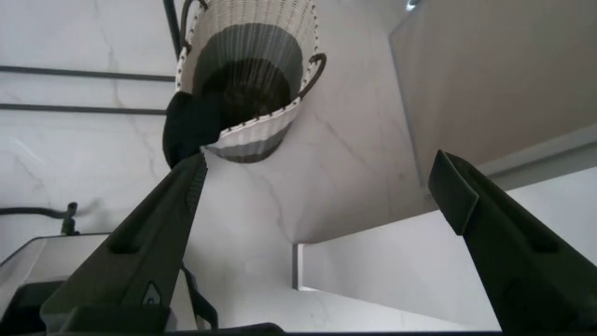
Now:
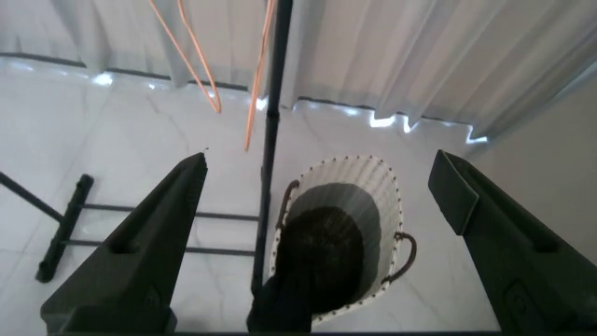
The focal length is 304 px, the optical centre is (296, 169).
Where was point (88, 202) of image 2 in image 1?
out of view
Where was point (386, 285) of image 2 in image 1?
[297, 100]
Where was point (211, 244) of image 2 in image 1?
[134, 104]
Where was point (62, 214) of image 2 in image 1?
out of view
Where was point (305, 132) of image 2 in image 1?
out of view
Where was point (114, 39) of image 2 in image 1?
out of view
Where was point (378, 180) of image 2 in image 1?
[299, 15]
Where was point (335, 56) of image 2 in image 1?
out of view
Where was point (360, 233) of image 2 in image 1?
[288, 84]
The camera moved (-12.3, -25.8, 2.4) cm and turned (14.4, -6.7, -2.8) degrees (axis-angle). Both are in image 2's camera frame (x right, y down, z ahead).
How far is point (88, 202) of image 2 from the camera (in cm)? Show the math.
Same point in image 1: out of view, so can't triangulate
Depth by eye ≈ 117.8 cm
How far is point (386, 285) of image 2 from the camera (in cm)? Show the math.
Same point in image 1: (297, 100)
Lens distortion: small
With the camera's turn undone = (297, 100) rotated by (-14.4, 6.7, 2.8) degrees = (334, 178)
Parallax in y = 178 − 285 = -107 px
Pixels from centre = 178 − 169 = 9 px
Depth = (focal length × move down − pixels from centre × move ahead) ÷ parallax = (304 × (-25.8) − 9 × 2.4) ÷ (-107) = (-7843.2 − 21.6) ÷ (-107) = -7864.8 ÷ (-107) = 73.5 cm
